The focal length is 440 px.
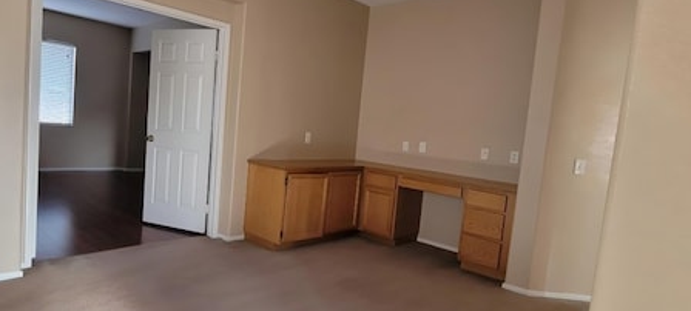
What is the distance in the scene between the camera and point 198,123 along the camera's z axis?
13.4 feet

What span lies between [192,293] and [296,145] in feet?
7.10

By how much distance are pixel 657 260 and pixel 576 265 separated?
321 cm

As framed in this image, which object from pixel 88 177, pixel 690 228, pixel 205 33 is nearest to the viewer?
pixel 690 228

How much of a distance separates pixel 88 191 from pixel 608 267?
6175mm

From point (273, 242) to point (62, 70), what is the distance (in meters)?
5.29

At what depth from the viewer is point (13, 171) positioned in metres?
2.64

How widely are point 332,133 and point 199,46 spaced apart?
1752 mm

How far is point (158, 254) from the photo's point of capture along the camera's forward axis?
3.45 m

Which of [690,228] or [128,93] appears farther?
[128,93]

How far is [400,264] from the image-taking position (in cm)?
396

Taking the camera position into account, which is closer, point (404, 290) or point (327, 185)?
point (404, 290)

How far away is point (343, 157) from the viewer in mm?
5229

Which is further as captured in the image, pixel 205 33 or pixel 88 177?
pixel 88 177

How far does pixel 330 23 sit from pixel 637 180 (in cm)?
435

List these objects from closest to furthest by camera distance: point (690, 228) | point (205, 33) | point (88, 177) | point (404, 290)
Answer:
point (690, 228)
point (404, 290)
point (205, 33)
point (88, 177)

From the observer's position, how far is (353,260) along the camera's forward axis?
3.90 m

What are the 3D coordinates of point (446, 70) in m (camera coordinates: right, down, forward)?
(1.02, -0.89, 4.68)

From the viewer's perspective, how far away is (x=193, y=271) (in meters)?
3.18

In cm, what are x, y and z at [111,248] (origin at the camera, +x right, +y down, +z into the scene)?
(-197, 79, 348)

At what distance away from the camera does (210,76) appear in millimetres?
4041

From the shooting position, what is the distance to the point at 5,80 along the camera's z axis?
2.53m

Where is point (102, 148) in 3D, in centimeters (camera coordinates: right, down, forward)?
(-434, -12, 733)
